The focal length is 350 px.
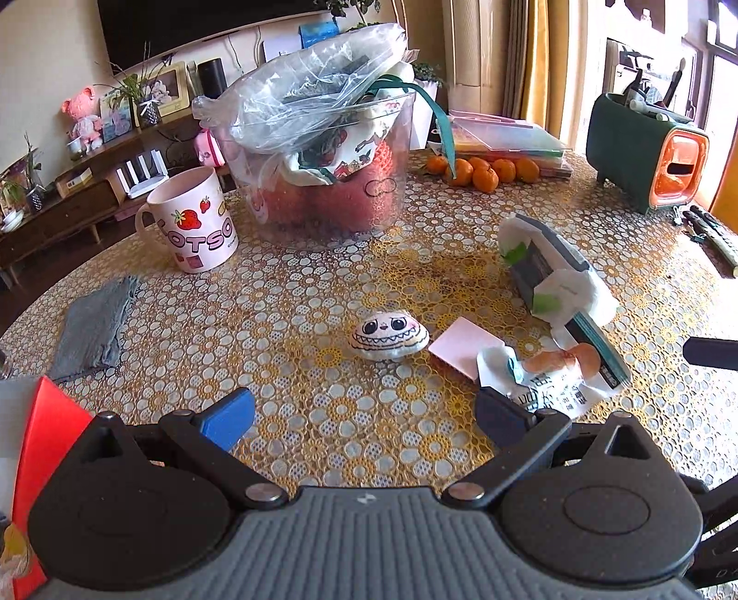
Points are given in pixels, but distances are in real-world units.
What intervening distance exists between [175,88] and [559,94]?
1.87m

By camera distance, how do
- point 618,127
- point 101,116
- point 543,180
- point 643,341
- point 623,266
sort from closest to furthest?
point 643,341
point 623,266
point 618,127
point 543,180
point 101,116

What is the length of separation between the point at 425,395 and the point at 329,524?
180 mm

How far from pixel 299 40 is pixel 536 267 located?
178.2cm

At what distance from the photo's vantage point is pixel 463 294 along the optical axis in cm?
28.8

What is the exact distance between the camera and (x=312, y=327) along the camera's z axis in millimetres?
278

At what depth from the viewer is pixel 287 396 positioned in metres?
0.23

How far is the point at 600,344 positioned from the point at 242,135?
33.9 cm

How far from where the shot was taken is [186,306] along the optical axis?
0.31 m

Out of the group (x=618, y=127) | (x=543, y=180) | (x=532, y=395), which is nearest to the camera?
(x=532, y=395)

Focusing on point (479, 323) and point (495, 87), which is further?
point (495, 87)

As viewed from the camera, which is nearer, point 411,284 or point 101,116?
point 411,284

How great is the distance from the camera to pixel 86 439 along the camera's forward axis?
0.220 ft

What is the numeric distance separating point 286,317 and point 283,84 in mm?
216

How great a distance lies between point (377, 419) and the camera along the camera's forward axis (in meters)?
0.22

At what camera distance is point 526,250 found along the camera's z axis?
0.847 feet

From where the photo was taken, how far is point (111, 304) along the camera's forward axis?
1.031ft

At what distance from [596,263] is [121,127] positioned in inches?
80.57

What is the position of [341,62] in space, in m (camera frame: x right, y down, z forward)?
(-0.024, -0.242, 0.279)

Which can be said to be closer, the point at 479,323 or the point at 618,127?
the point at 479,323

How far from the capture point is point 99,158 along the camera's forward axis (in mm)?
1255

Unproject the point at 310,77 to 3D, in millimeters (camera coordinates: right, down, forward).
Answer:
(-52, -219, 274)

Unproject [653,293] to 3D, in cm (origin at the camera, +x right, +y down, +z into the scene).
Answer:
(29.5, -1.5, 26.3)
